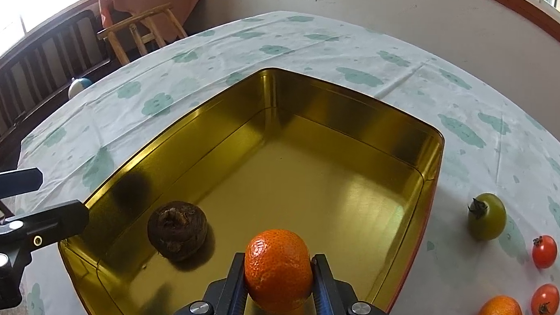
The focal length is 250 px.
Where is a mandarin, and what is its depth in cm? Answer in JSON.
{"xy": [278, 272], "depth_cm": 9.6}
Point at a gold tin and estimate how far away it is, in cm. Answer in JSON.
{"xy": [419, 148], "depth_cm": 18.0}
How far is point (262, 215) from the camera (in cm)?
17.8
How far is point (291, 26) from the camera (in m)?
0.463
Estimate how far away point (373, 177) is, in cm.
19.6
